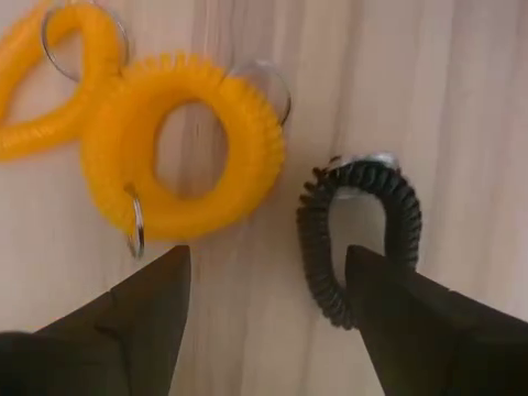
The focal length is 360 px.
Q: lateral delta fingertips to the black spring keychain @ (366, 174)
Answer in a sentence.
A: Laterally, the black spring keychain @ (366, 174) lies away from the gripper tips by 1.1 inches to the right.
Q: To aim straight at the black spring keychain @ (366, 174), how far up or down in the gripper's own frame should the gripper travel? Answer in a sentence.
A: The tool-frame vertical offset from the gripper line to the black spring keychain @ (366, 174) comes out to 1.1 inches up.
